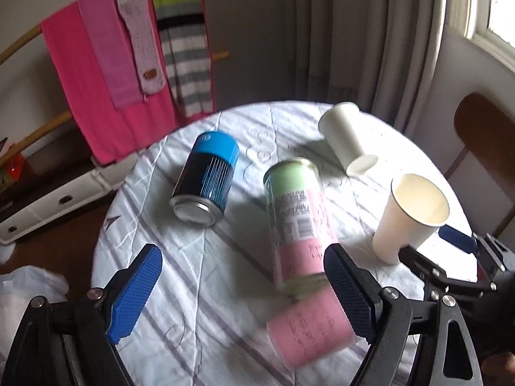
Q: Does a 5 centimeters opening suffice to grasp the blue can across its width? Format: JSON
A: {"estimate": false}
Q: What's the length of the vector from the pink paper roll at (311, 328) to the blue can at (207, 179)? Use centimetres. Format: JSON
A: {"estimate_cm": 18.2}
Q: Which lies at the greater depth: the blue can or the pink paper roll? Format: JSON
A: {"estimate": "blue can"}
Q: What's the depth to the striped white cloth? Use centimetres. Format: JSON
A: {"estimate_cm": 26.7}
